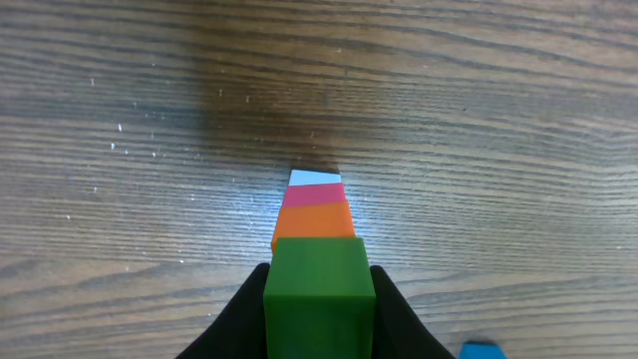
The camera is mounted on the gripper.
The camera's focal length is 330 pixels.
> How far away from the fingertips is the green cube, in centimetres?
around 3 cm
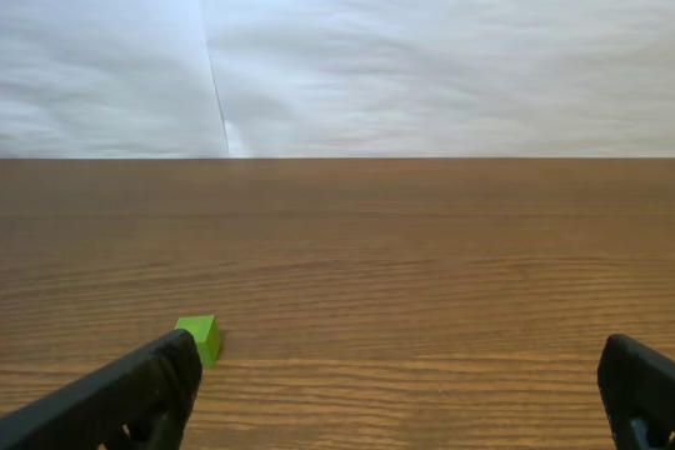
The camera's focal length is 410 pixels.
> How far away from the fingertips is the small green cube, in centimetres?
around 25 cm
